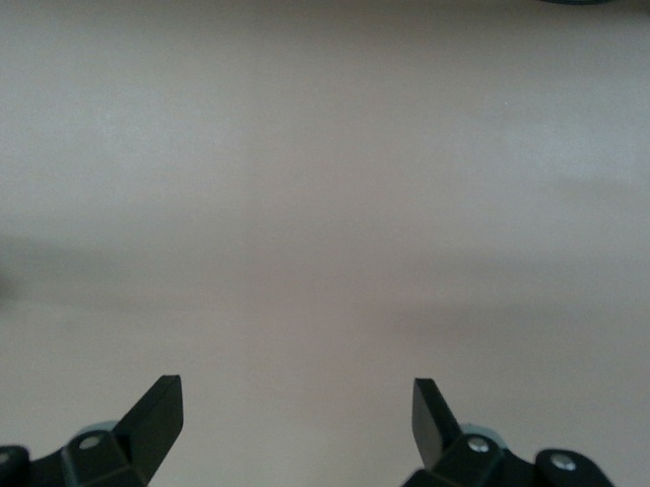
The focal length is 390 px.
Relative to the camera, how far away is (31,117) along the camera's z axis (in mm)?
535

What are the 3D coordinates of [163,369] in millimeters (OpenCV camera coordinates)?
(-251, 191, 596)

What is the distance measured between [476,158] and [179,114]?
1.368 ft

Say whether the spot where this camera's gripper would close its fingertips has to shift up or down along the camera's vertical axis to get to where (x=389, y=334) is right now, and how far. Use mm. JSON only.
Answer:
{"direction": "down", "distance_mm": 74}

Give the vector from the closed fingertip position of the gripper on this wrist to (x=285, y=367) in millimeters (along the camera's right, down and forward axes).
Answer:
(-52, 127, 433)

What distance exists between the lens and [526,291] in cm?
58.1

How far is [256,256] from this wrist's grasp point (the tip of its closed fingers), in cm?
41.8

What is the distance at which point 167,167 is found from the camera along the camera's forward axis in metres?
0.548

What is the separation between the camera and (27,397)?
1.974ft

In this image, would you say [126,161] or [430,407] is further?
[126,161]

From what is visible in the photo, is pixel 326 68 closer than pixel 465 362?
Yes

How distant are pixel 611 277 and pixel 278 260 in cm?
49.4

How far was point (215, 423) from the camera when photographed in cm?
61.2

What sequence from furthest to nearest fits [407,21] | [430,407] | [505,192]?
1. [505,192]
2. [407,21]
3. [430,407]

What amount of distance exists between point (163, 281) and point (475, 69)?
0.532 meters

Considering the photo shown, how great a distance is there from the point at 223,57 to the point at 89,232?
31.3 centimetres

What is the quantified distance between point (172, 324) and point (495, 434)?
531 millimetres

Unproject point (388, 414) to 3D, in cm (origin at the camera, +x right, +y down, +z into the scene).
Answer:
(9.5, 26.5, 61.1)

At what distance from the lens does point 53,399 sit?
1.977ft

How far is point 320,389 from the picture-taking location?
603 millimetres

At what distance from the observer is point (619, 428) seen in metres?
0.619

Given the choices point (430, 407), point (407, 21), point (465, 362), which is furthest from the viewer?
point (465, 362)

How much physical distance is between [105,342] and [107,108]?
341 mm

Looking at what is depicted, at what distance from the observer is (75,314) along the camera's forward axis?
0.581m

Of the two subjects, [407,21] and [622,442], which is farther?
[622,442]

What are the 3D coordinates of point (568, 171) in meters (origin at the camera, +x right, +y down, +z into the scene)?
(0.342, -0.104, 0.553)

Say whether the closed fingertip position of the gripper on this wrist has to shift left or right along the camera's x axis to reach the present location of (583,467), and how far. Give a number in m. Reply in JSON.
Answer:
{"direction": "right", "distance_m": 0.072}
